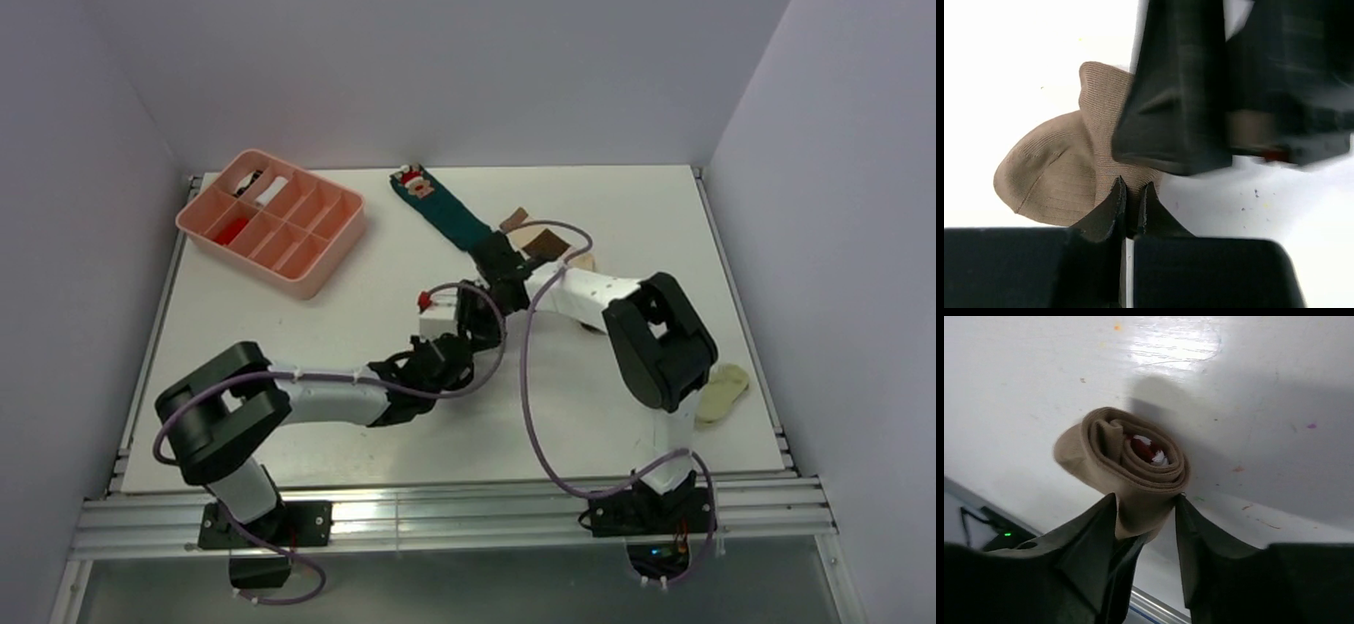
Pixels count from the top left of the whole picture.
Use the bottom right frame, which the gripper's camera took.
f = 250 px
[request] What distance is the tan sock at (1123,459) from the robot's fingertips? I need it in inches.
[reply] 1.4 inches
